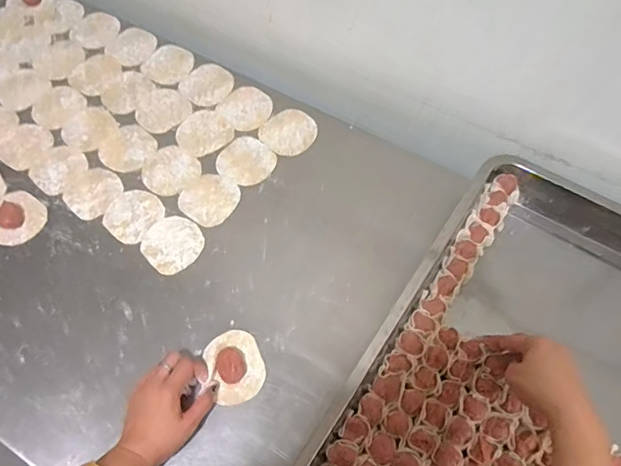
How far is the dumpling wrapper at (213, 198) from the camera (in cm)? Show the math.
Edge pixels: (226, 178), (196, 223)
Real span ≈ 7.6 cm
Span in pixels = √((226 − 196)² + (223 − 178)²) = 54 px
Focal length ≈ 460 px
Depth = focal length × real span ÷ span in pixels = 460 × 7.6 ÷ 54 = 64.7 cm
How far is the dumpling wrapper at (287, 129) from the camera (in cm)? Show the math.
Edge pixels: (306, 113), (273, 152)
Real span ≈ 7.7 cm
Span in pixels = √((306 − 273)² + (152 − 113)²) = 51 px
Depth = focal length × real span ÷ span in pixels = 460 × 7.7 ÷ 51 = 69.5 cm
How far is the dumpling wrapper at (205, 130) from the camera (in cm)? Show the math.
Edge pixels: (221, 115), (186, 151)
Real span ≈ 7.6 cm
Span in pixels = √((221 − 186)² + (151 − 115)²) = 50 px
Depth = focal length × real span ÷ span in pixels = 460 × 7.6 ÷ 50 = 69.9 cm
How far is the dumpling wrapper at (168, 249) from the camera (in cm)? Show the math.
Edge pixels: (153, 268), (196, 224)
Real span ≈ 8.3 cm
Span in pixels = √((196 − 153)² + (268 − 224)²) = 62 px
Depth = focal length × real span ÷ span in pixels = 460 × 8.3 ÷ 62 = 61.6 cm
